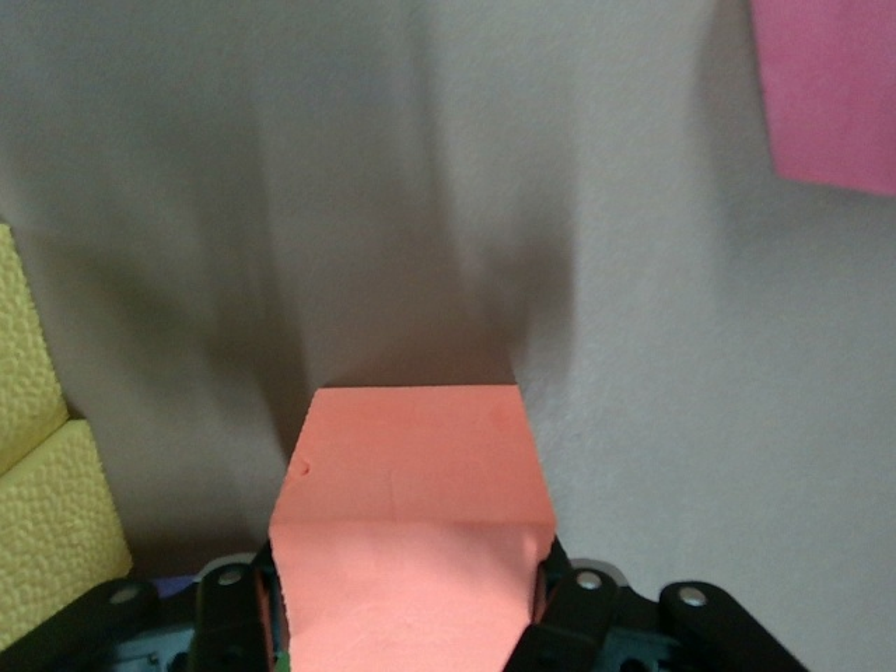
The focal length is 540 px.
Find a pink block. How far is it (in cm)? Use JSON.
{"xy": [835, 91], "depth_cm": 12.5}
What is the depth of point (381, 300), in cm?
15.5
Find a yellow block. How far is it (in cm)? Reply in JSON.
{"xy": [44, 520], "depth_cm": 15.1}
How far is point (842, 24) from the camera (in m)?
0.12
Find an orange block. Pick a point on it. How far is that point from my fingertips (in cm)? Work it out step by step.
Where the fingertips would meet: at (418, 547), depth ≈ 16.4 cm
Orange block: at (415, 490), depth ≈ 12.1 cm
Forward = object depth - fingertip depth = 12.1 - 16.4 = -4.3 cm
Right of the fingertips ≈ 0.2 cm
Down from the fingertips ≈ -2.9 cm
Total distance = sqrt(forward^2 + right^2 + down^2) = sqrt((-4.3)^2 + 0.2^2 + (-2.9)^2) = 5.2 cm
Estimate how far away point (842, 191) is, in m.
0.15
